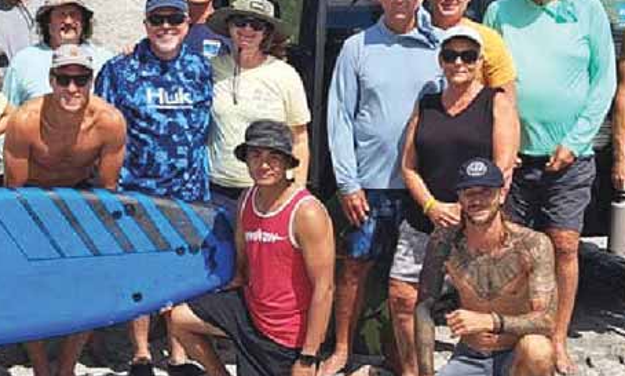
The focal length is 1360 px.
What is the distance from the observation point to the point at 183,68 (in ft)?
16.8

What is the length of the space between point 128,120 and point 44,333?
89 centimetres

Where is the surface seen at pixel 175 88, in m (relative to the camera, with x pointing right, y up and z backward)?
(-0.51, 0.37, -5.09)

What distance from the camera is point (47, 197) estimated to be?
5.09 metres

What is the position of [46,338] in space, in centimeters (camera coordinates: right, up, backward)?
(-104, -59, -525)

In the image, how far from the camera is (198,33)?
5522 millimetres

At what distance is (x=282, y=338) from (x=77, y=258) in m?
0.86

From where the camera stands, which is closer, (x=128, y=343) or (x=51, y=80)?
(x=51, y=80)

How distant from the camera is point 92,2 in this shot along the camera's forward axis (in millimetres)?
19927

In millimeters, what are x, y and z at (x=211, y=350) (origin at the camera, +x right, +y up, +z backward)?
(-390, -628, -5257)

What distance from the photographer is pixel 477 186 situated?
4530 millimetres

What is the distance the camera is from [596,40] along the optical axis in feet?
18.5

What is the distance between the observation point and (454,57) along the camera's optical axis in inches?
194

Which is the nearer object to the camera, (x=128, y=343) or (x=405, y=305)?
(x=405, y=305)

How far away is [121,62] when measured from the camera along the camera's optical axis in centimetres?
518

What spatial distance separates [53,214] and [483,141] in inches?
63.5

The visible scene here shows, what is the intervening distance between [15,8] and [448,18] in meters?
1.99

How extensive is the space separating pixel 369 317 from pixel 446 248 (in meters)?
1.25

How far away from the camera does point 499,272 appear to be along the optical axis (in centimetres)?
470

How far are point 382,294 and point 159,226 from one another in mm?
1188
